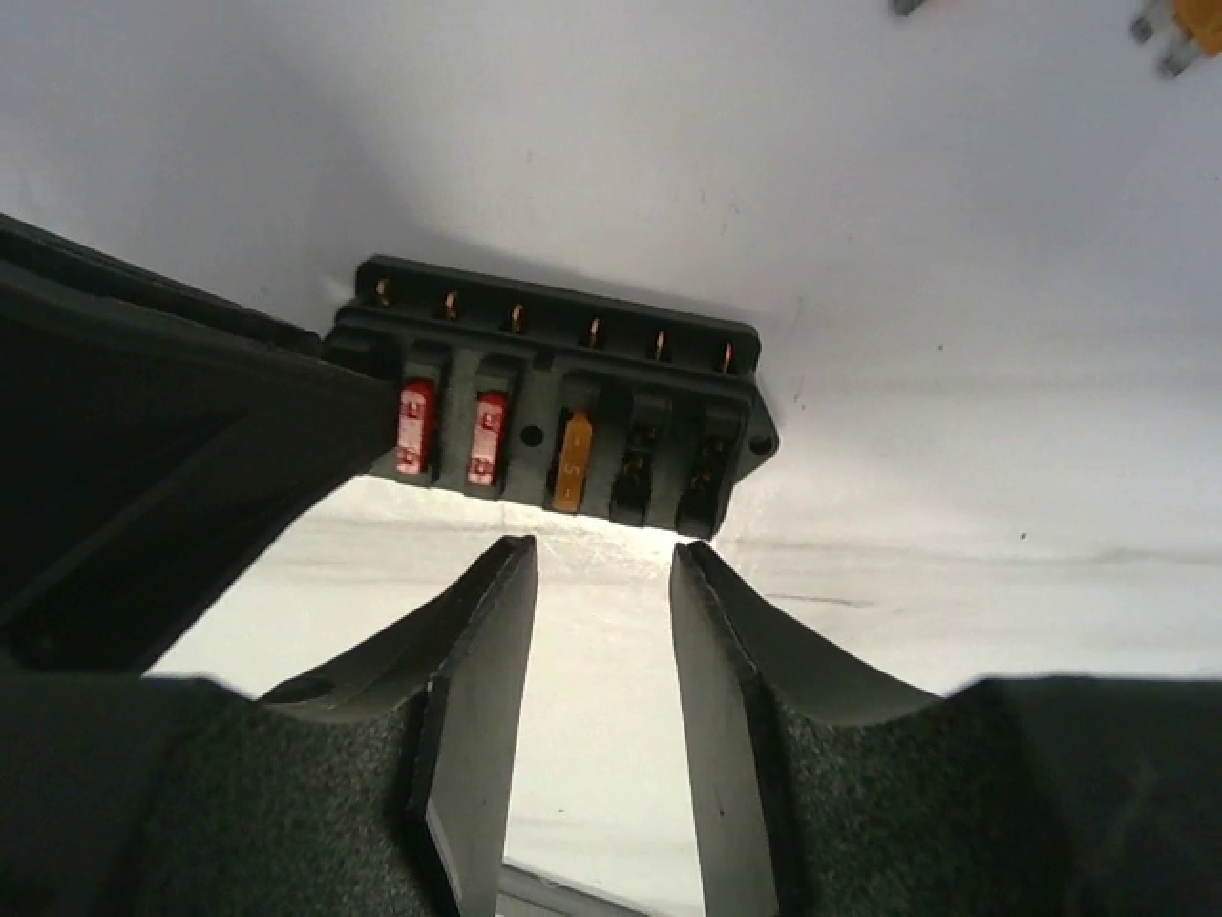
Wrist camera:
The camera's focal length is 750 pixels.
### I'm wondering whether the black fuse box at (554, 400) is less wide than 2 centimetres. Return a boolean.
false

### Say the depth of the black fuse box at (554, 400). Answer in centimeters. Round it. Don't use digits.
seventeen centimetres

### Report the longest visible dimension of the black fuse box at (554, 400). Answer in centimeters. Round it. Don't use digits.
eleven centimetres

